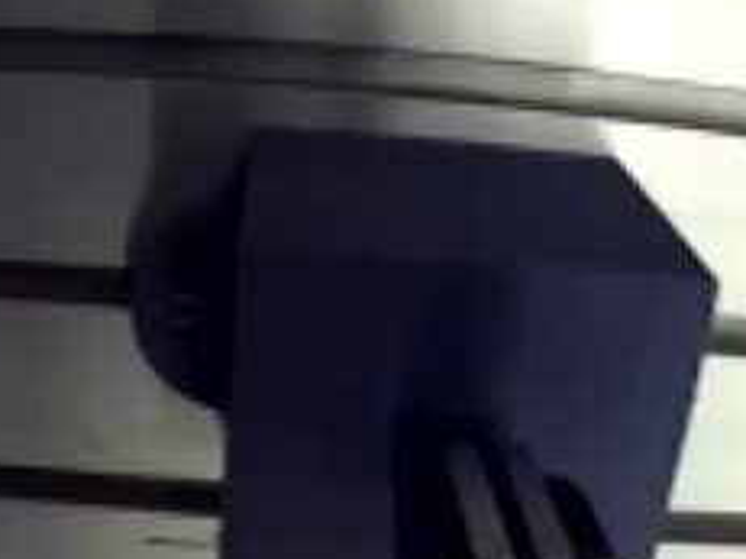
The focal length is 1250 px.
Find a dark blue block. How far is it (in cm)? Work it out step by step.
Position in the image: (473, 285)
Edges: (235, 378), (690, 408)
Size in the image = √((690 - 235)² + (408 - 378)²) = 456 px
Real size ≈ 7.3 cm
Distance = focal length · real size / size in the image = 1250 · 7.3 / 456 = 20.0 cm
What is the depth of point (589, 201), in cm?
21.6
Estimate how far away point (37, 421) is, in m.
0.275
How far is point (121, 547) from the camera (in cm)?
28.9
